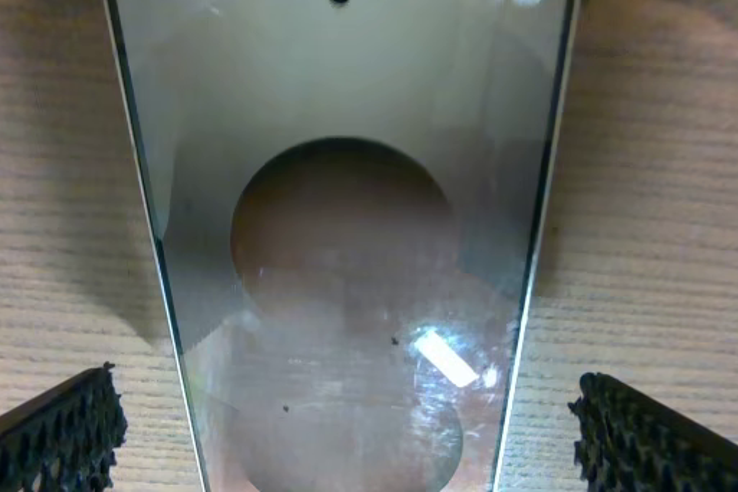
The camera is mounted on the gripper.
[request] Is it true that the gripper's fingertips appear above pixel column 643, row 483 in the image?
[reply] yes
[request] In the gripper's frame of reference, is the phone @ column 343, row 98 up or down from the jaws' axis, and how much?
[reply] 5.6 cm up
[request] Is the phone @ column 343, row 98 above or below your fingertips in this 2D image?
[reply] above
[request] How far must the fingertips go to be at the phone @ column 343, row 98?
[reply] 6.0 cm
